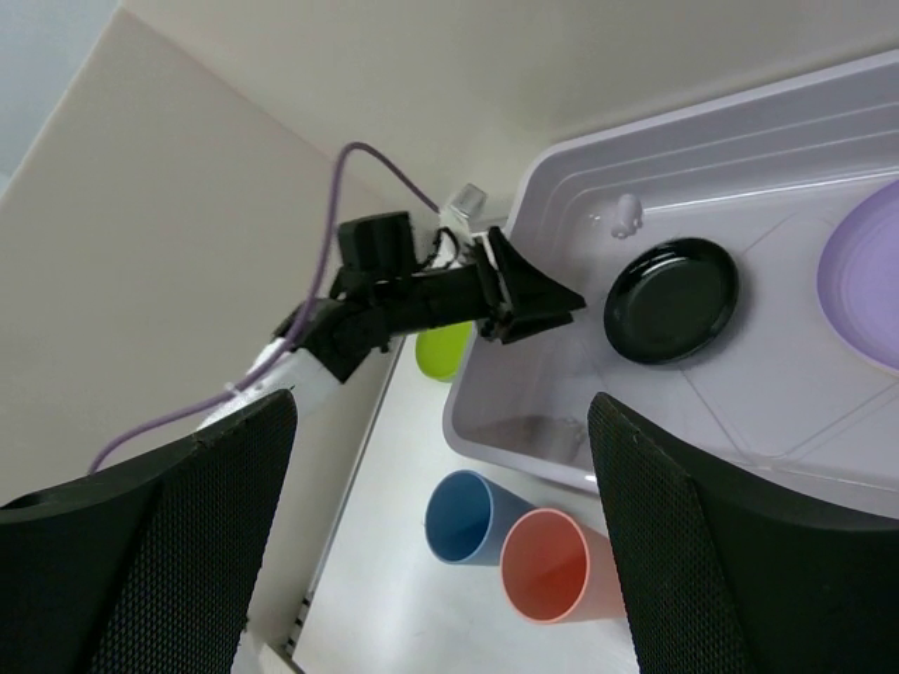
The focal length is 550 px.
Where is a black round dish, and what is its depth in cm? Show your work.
Location: (672, 298)
Edges: (610, 339), (732, 263)
Span in the image = sqrt((732 - 610)**2 + (339 - 263)**2) = 144 px
Physical span ~ 14.5 cm
Depth = focal length * physical span / span in the image = 550 * 14.5 / 144 = 55.4 cm
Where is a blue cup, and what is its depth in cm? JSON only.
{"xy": [469, 518], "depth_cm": 56.6}
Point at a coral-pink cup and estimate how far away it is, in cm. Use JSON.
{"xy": [556, 562], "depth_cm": 49.3}
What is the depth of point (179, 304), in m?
0.74
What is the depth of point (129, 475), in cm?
8.8
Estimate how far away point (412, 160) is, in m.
0.82
